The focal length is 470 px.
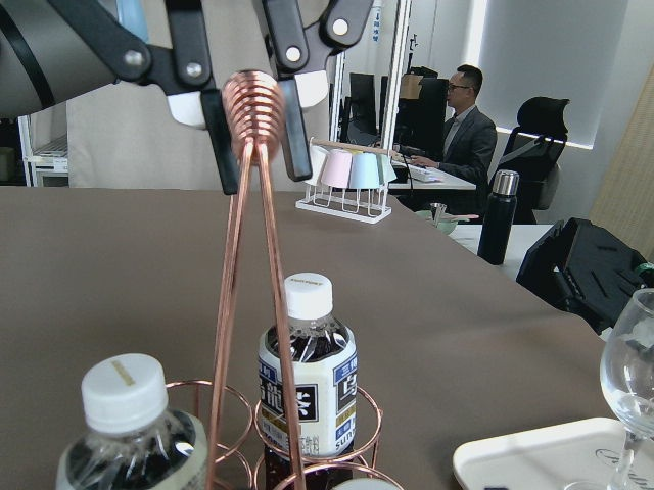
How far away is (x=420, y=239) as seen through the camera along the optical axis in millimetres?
1076

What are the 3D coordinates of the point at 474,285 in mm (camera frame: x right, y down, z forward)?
(263, 75, 849)

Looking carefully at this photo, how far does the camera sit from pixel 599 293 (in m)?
0.822

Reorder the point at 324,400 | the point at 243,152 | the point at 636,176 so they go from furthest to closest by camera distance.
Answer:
1. the point at 636,176
2. the point at 324,400
3. the point at 243,152

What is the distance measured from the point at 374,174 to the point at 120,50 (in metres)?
1.014

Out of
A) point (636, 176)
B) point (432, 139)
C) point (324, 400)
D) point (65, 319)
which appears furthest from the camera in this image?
point (636, 176)

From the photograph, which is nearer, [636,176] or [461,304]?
[461,304]

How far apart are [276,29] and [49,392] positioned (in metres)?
0.486

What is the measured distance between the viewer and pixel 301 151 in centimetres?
17.4

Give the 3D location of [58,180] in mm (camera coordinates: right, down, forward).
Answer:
(-1142, -269, 2000)

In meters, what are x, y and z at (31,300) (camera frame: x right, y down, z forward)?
(-0.423, 0.082, 0.671)

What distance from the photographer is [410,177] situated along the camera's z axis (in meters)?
2.184

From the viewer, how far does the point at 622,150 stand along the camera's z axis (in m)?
2.543

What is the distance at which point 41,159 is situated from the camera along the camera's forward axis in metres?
1.884

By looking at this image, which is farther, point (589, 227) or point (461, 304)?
point (589, 227)

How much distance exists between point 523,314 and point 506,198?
0.521 metres

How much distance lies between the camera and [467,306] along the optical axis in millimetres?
765

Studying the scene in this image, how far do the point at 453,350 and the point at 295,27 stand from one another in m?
0.549

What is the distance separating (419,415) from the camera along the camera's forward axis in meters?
0.503

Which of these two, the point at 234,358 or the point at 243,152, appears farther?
the point at 234,358

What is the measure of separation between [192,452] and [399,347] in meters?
0.457

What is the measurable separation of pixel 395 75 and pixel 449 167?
1404 millimetres

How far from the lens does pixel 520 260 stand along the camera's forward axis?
1292mm
